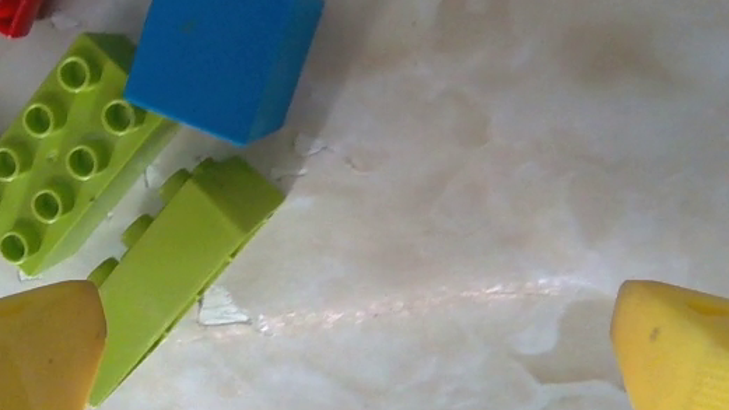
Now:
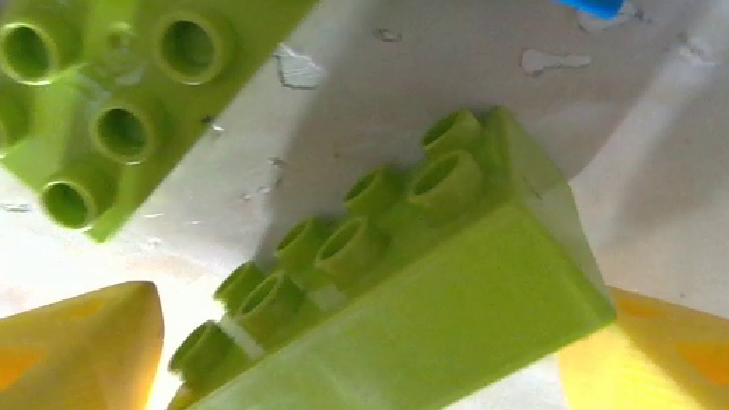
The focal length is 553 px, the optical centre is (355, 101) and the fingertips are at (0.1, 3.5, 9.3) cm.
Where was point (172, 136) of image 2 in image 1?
[72, 207]
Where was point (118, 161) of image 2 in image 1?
[43, 221]
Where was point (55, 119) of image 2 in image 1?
[13, 199]
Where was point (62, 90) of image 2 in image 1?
[19, 184]
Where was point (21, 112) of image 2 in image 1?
out of view
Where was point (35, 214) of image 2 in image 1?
out of view
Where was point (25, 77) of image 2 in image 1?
[1, 176]
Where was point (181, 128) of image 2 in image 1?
[76, 202]
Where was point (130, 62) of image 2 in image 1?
[55, 169]
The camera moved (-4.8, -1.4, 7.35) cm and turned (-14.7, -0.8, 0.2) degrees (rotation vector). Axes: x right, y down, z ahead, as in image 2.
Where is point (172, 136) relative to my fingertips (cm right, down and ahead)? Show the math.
Same point in image 1: (72, 207)
Lens distortion: small
With the camera's turn undone = (72, 207) rotated by (14.7, 0.8, -0.2) degrees = (86, 65)
Parallax in x = 86 - 172 = -86 px
Pixels from centre = 86 - 355 = -269 px
Depth = (focal length · move right - pixels from centre · move ahead) / parallax = (553 · (-4.8) - (-269) · 7.35) / (-86) = (-2654.4 - (-1977.15)) / (-86) = -677.25 / (-86) = 7.9 cm
Right of the camera = (x - centre x) · depth / focal length = (172 - 355) · 7.9 / 553 = -2.6 cm
Down from the camera = (y - centre y) · depth / focal length = (136 - 101) · 7.9 / 553 = 0.5 cm
Offset = (right, down, depth) - fingertips = (-2.6, 0.5, 7.9) - (0.1, 3.5, 9.3) = (-2.7, -3.0, -1.4) cm
Between the fingers? no
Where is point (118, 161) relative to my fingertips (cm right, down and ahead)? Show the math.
Same point in image 1: (43, 221)
Lens distortion: small
With the camera's turn undone = (43, 221) rotated by (14.7, 0.8, -0.2) degrees = (60, 78)
Parallax in y = 78 - 161 = -83 px
Pixels from centre = 78 - 101 = -23 px
Depth = (focal length · move down - pixels from centre · move ahead) / parallax = (553 · (-1.4) - (-23) · 7.35) / (-83) = (-774.2 - (-169.05)) / (-83) = -605.15 / (-83) = 7.3 cm
Right of the camera = (x - centre x) · depth / focal length = (118 - 355) · 7.3 / 553 = -3.1 cm
Down from the camera = (y - centre y) · depth / focal length = (161 - 101) · 7.3 / 553 = 0.8 cm
Offset = (right, down, depth) - fingertips = (-3.1, 0.8, 7.3) - (0.1, 3.5, 9.3) = (-3.2, -2.7, -2.0) cm
Between the fingers? no
